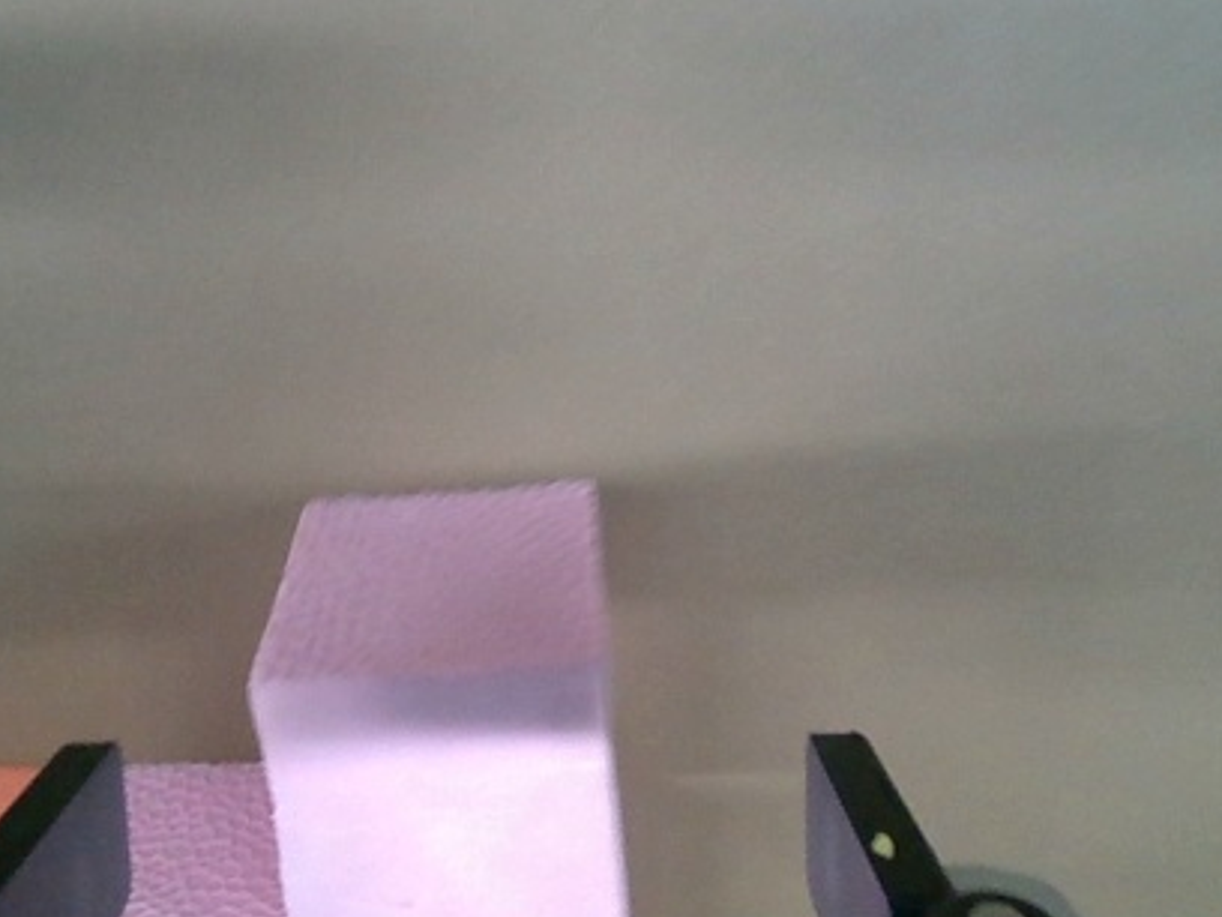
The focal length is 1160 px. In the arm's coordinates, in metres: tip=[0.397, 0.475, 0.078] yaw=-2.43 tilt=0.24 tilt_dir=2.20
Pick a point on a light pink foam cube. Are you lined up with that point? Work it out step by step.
Light pink foam cube: at (444, 762)
Where the gripper would land: (483, 622)
Error right in the picture ~ -0.006 m
Error up in the picture ~ -0.018 m
Picture right, in the arm's axes = (cos(yaw), sin(yaw)) = (cos(-2.43), sin(-2.43)) = (-0.757, -0.653)
Picture up, in the arm's axes = (-sin(yaw), cos(yaw)) = (0.653, -0.757)
Move = error right * picture right + error up * picture up = -0.006 * (-0.757, -0.653) + (-0.018) * (0.653, -0.757) = (-0.007, 0.018) m
New position = tip + move = (0.397, 0.475) + (-0.007, 0.018) = (0.390, 0.493) m
Length of the move = sqrt((-0.007)**2 + 0.018**2) = 0.019 m
Lined up (within 0.02 m)? 0.019 < 0.02, so yes
